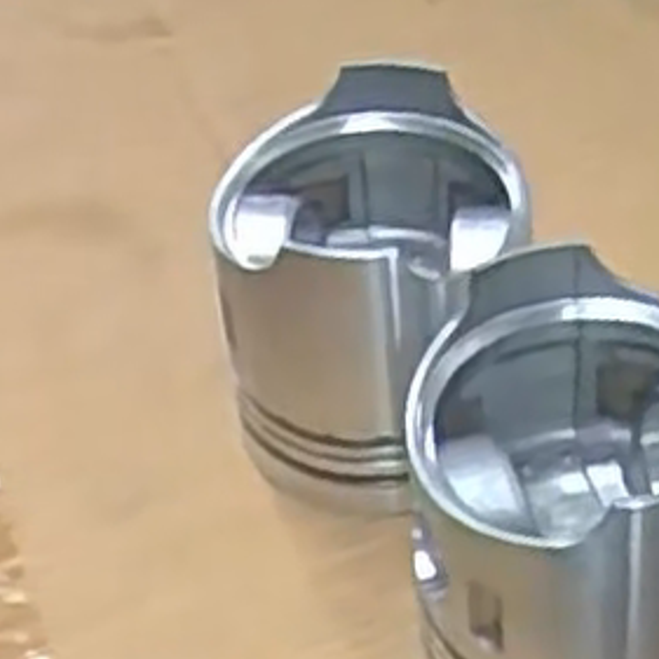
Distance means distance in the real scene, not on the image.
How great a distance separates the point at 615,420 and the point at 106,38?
16.10 inches

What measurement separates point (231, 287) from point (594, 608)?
166 mm

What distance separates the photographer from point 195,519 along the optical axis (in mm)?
554

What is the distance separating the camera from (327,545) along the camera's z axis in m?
0.537

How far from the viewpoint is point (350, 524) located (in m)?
0.543

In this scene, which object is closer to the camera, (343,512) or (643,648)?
(643,648)

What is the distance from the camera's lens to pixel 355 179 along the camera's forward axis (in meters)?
0.579

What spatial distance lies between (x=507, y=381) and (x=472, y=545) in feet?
0.257

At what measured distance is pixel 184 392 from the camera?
23.69 inches

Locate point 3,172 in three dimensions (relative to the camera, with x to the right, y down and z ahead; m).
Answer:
(-0.144, -0.070, 0.722)

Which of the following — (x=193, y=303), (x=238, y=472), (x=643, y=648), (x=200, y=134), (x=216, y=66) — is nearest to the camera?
(x=643, y=648)

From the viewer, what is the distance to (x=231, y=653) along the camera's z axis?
0.511m

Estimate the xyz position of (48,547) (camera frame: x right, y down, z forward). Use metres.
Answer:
(-0.093, 0.072, 0.553)

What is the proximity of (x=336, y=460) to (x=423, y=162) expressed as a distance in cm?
11.1

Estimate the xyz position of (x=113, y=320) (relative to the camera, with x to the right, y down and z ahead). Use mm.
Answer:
(-84, -4, 642)

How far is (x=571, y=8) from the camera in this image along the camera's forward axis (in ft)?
2.638

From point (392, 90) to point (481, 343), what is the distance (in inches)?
4.65

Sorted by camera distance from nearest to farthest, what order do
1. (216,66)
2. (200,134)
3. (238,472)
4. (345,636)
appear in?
1. (345,636)
2. (238,472)
3. (200,134)
4. (216,66)

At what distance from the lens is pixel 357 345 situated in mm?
503

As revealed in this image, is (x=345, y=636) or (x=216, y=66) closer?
(x=345, y=636)

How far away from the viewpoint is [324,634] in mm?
512

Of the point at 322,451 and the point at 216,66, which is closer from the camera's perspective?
the point at 322,451

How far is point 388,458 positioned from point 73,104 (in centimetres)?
31.5
